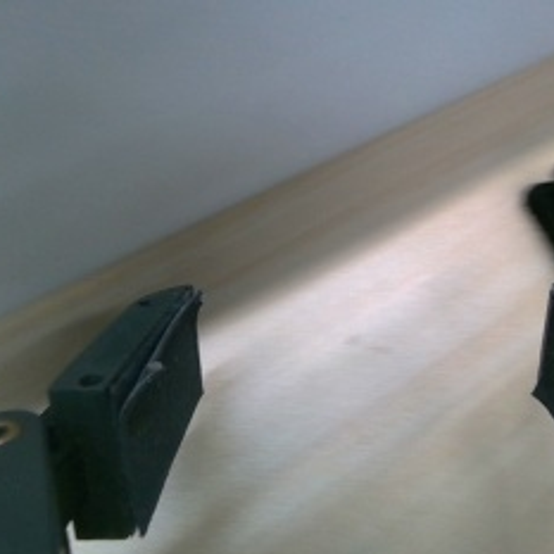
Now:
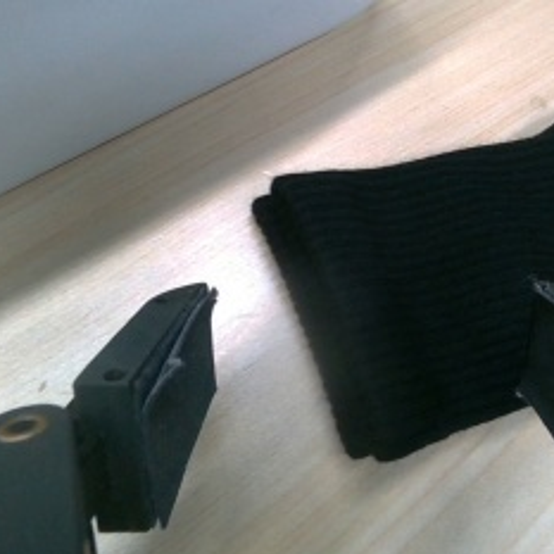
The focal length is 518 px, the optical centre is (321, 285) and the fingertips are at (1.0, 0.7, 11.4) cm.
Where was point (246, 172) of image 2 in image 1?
[507, 167]
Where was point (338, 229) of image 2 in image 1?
out of view
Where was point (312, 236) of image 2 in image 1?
out of view
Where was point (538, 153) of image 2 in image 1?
out of view
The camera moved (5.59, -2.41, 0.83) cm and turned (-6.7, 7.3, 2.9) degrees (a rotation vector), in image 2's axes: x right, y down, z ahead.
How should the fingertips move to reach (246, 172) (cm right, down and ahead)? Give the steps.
In image 1: (507, 167)
Lens distortion: small
Without the rotation = (507, 167) rotated by (6.7, -7.3, -2.9) degrees = (433, 99)
Parallax in x = 433 − 246 = 187 px
Pixels from centre = 433 − 321 = 112 px
Depth = (focal length × move right − pixels from centre × move ahead) / parallax = (518 × 5.59 − 112 × 0.83) / 187 = (2895.62 − 92.96) / 187 = 2802.66 / 187 = 15.0 cm
Right of the camera = (x − centre x) × depth / focal length = (246 − 321) × 15.0 / 518 = -2.2 cm
Down from the camera = (y − centre y) × depth / focal length = (172 − 285) × 15.0 / 518 = -3.3 cm
From the fingertips = (right, down, depth) − fingertips = (-2.2, -3.3, 15.0) − (1.0, 0.7, 11.4) = (-3.2, -4.0, 3.6) cm
Between the fingers? no
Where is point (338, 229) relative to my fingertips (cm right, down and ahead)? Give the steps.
In image 1: out of view, so can't triangulate
Estimated depth ≈ 13.5 cm
Right of the camera = (x − centre x) × depth / focal length = (338 − 321) × 13.5 / 518 = 0.4 cm
Down from the camera = (y − centre y) × depth / focal length = (229 − 285) × 13.5 / 518 = -1.5 cm
From the fingertips = (right, down, depth) − fingertips = (0.4, -1.5, 13.5) − (1.0, 0.7, 11.4) = (-0.6, -2.2, 2.1) cm
Between the fingers? no
